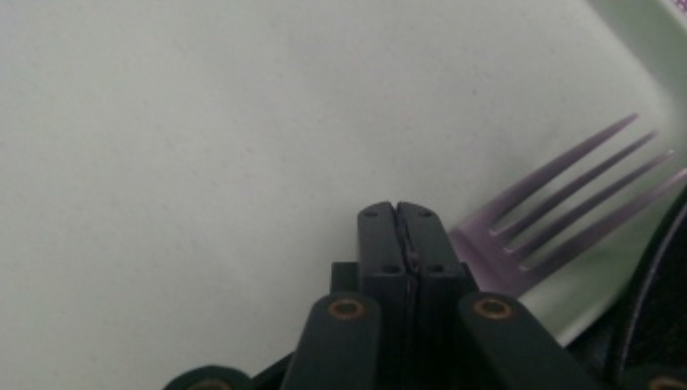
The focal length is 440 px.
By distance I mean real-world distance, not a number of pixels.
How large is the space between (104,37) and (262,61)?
0.045 m

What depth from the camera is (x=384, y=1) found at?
0.127 metres

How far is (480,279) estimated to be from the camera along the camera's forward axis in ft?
0.367

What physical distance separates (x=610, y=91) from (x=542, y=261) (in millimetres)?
53

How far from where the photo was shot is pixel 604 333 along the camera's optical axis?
0.329 ft

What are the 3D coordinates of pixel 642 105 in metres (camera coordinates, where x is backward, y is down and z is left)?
(-0.121, -0.026, -0.085)

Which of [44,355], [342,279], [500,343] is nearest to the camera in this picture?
[500,343]

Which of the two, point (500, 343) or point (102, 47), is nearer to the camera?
point (500, 343)

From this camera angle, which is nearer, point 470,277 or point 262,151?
point 470,277

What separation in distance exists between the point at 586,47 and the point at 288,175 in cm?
9.3

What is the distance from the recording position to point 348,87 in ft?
0.403

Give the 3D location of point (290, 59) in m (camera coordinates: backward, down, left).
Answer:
(-0.124, -0.038, 0.015)

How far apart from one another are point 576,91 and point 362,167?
0.065m

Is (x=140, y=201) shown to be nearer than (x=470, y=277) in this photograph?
No

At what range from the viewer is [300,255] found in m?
0.115

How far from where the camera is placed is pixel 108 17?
0.127 metres

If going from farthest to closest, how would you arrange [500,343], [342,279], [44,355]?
[44,355]
[342,279]
[500,343]

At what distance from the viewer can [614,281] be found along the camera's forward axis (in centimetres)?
10.6

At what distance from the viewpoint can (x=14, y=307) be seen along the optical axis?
0.114 meters

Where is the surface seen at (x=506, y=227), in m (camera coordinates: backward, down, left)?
(-0.115, 0.009, -0.044)

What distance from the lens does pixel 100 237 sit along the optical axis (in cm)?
11.7

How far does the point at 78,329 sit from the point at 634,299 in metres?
0.135

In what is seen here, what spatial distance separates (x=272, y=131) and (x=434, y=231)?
0.185ft
